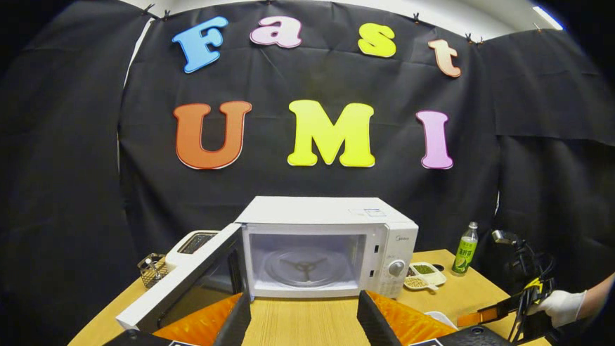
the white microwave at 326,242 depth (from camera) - 0.656 metres
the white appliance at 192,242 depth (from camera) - 0.484 metres
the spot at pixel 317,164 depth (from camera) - 0.851 metres
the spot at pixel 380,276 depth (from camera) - 0.439 metres
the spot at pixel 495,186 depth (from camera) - 0.831 metres
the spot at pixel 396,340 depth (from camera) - 0.068 metres
